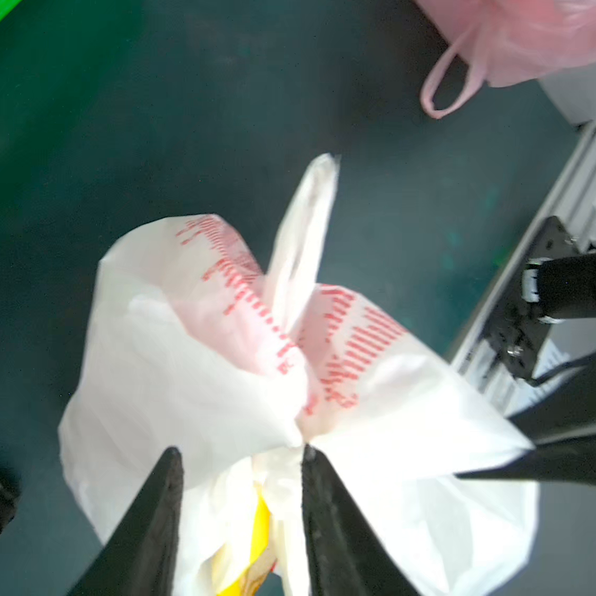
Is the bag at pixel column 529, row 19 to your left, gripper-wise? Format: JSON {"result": false}
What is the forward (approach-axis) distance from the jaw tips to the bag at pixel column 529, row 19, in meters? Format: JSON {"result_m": 0.285}
